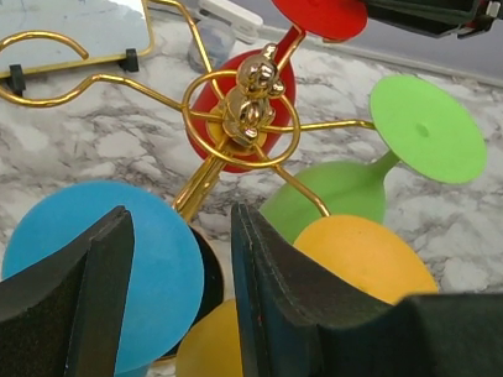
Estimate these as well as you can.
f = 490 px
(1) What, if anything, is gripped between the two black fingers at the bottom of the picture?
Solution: Nothing
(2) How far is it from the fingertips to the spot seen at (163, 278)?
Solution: Distance is 4.6 cm.
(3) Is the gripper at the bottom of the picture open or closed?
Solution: The gripper is open.
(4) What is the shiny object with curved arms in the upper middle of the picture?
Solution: A gold-coloured metal rack
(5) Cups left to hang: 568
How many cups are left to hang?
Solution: 568 cups
